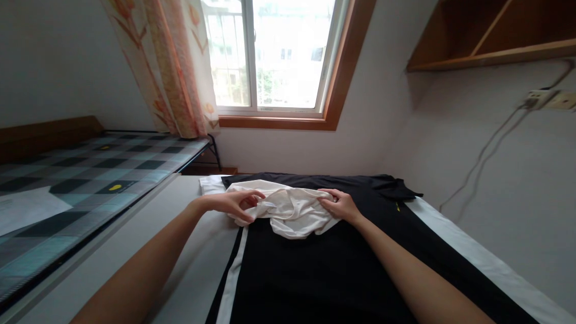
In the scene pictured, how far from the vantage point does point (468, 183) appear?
870 mm

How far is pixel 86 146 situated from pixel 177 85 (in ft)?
2.672

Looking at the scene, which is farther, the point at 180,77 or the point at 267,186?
the point at 180,77

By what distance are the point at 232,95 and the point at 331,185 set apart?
7906 millimetres

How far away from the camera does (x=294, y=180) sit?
57.2cm

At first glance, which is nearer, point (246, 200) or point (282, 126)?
point (246, 200)

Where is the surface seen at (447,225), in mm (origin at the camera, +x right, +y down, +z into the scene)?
(397, 209, 421)

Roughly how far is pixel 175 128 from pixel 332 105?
1082 millimetres

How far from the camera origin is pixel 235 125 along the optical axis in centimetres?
121.6

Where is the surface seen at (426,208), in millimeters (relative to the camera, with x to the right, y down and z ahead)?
(389, 172, 473)

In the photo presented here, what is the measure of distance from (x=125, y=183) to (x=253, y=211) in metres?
0.661

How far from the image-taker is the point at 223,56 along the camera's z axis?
5.810 metres

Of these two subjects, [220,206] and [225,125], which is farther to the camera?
[225,125]

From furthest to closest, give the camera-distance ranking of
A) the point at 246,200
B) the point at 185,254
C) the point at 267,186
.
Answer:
1. the point at 267,186
2. the point at 246,200
3. the point at 185,254

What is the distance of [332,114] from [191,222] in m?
1.184

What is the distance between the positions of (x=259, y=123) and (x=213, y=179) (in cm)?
80.7

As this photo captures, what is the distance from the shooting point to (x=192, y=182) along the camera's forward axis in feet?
1.758

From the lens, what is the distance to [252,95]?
1137 mm

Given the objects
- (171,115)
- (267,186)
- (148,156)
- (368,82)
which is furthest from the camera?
(368,82)

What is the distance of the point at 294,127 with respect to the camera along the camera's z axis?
1.237 meters

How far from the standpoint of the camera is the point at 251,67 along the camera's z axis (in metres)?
1.037

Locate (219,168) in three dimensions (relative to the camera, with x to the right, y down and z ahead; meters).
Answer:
(-0.594, 0.079, 1.345)

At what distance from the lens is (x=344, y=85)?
1102 mm
